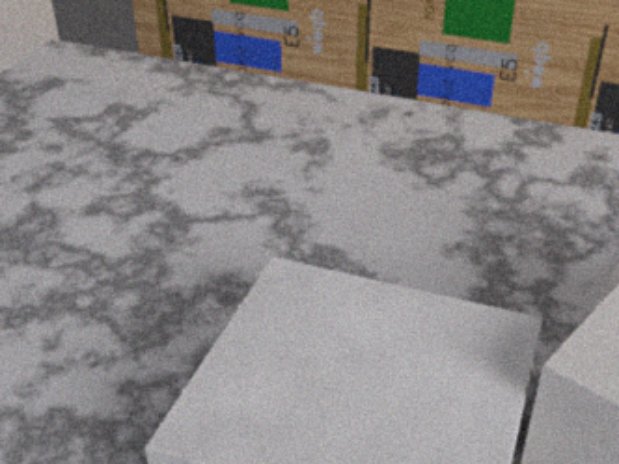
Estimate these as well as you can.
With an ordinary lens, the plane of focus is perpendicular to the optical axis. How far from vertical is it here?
37°
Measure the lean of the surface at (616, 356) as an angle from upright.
90°
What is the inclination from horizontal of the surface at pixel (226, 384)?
0°
